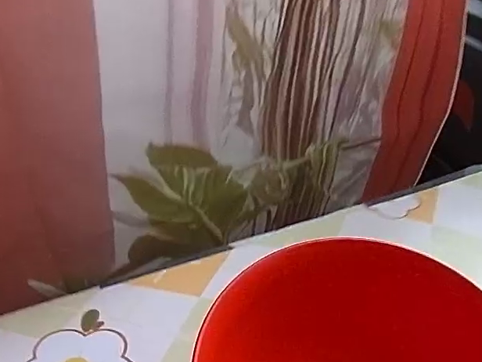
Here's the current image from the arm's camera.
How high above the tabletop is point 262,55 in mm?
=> 47
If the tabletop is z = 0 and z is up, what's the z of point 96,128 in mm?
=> 24
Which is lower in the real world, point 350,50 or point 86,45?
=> point 350,50
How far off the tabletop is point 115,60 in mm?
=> 73
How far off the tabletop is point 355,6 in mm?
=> 78
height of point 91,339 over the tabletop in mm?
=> 0
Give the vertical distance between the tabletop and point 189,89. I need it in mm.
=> 33
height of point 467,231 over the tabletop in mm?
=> 0
